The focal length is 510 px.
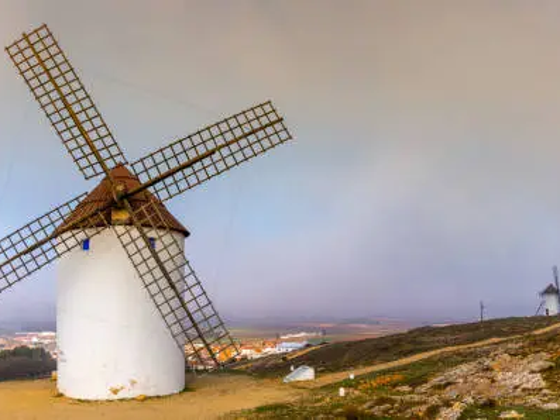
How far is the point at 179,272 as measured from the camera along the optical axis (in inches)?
811

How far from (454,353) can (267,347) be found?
2460cm

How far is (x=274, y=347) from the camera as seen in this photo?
5100 cm

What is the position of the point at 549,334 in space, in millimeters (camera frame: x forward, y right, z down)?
(24805, 12832, 5964)

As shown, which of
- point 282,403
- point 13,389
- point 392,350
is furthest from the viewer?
point 392,350

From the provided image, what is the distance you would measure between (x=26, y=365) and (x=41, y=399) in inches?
1179

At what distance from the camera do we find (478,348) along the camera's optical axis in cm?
2451

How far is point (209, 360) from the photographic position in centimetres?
1906

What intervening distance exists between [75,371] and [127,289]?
3.68 metres

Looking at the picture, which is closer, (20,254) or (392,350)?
(20,254)

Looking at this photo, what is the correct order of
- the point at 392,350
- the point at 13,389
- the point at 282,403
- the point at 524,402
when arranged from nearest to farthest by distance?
the point at 524,402
the point at 282,403
the point at 13,389
the point at 392,350

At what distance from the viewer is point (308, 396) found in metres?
18.6

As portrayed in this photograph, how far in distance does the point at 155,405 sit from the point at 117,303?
3.90 m

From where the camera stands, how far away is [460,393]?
15.3 meters

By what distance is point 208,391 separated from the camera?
21.0 metres

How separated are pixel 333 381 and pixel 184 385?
6.23m

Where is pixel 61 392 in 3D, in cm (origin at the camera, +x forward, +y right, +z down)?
(1987, -858, 717)

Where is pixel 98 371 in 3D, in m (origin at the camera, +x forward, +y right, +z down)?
(18.71, -6.72, 5.96)

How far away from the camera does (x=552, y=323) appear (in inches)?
1367

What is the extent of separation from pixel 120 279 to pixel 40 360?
39522mm

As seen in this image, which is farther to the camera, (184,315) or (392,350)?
(392,350)

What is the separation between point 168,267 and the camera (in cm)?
2004

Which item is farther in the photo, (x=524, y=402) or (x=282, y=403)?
(x=282, y=403)
